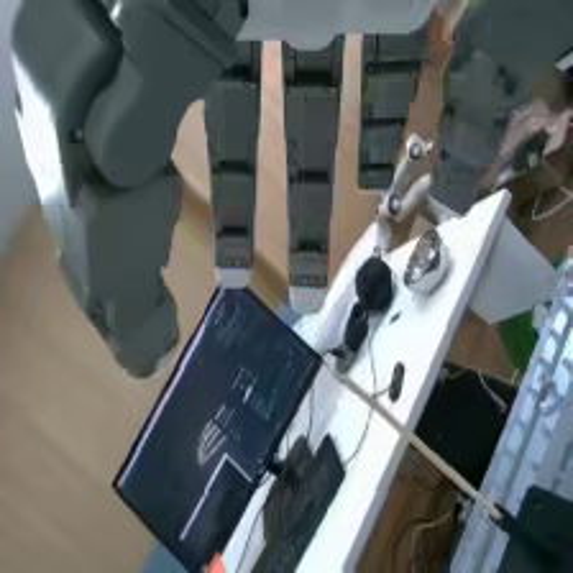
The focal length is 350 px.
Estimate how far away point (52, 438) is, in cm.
245.6
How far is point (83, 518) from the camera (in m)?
2.440
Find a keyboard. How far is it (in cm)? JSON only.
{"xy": [308, 502], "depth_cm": 77.3}
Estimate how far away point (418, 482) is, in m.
1.625
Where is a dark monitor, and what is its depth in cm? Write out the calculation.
Position in the image: (228, 400)
Endpoints: (160, 399), (273, 460)
Apparent size = √((273 - 160)² + (460 - 399)²) = 128 px
True size ≈ 33.1 cm
Distance = focal length × true size / apparent size = 350 × 33.1 / 128 = 90.5 cm
